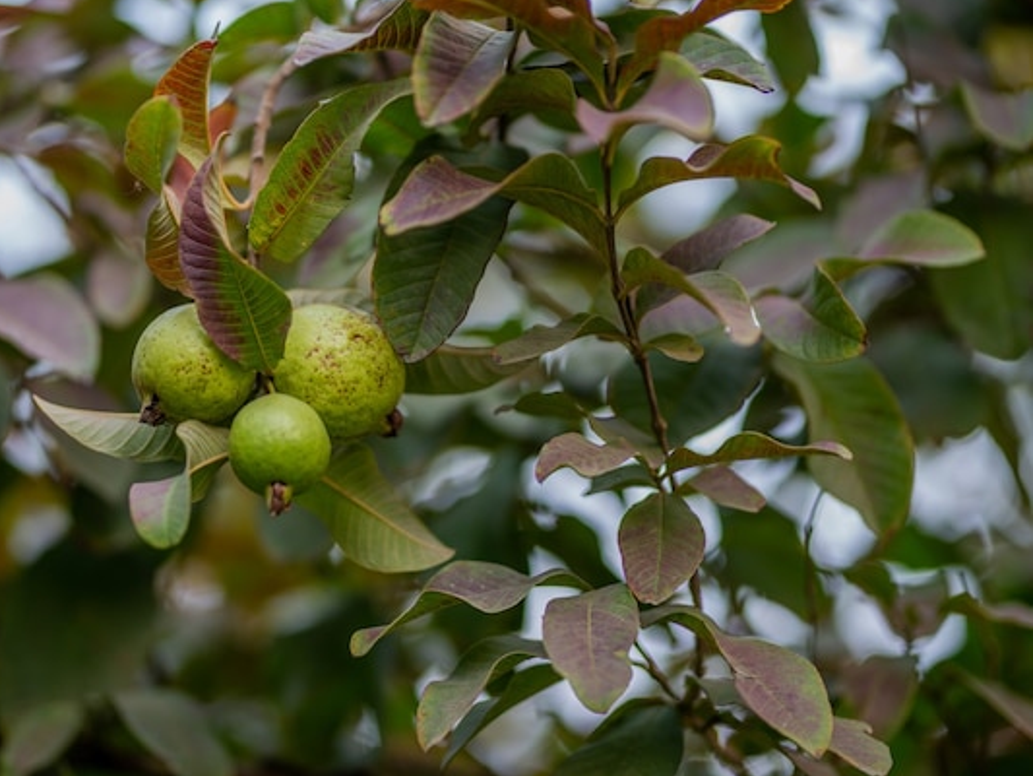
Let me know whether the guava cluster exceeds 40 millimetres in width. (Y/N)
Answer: Y
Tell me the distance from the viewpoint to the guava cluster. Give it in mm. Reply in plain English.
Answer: Depth: 727 millimetres.
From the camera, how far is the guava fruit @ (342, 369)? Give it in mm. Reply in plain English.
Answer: About 751 millimetres from the camera.
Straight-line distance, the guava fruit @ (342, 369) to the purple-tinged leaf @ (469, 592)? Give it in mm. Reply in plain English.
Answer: I get 96 millimetres.
